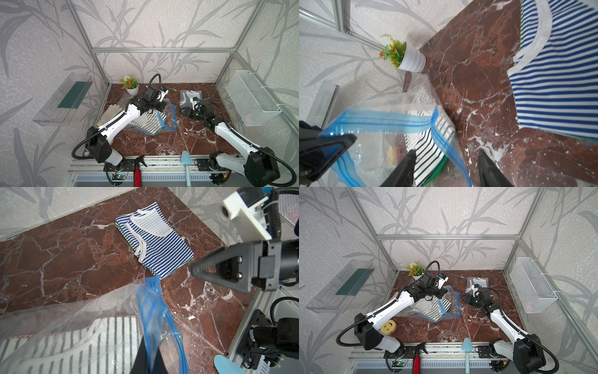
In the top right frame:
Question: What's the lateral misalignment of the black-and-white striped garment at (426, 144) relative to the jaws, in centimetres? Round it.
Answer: left: 6 centimetres

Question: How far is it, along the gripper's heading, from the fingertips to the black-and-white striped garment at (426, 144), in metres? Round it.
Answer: 0.17 metres

